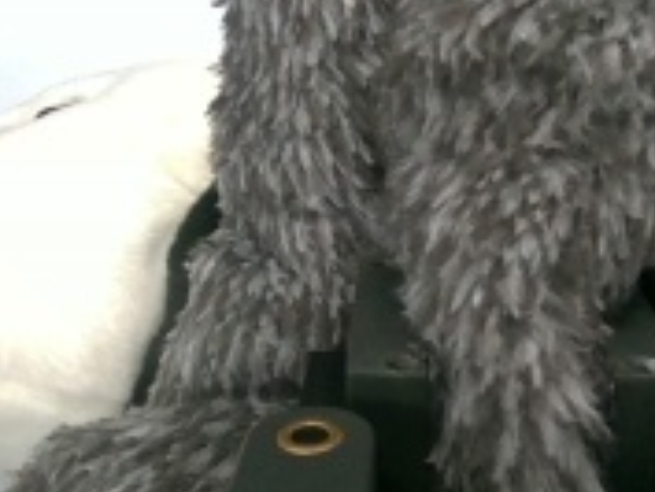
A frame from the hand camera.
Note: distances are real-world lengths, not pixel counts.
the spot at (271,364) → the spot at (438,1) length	5.0 cm.
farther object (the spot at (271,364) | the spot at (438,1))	The spot at (271,364).
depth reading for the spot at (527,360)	7.5 cm.
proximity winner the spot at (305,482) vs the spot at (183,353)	The spot at (305,482).
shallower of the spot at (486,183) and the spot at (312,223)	The spot at (486,183).
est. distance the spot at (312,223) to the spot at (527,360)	3.6 cm.
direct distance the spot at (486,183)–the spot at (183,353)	5.3 cm.
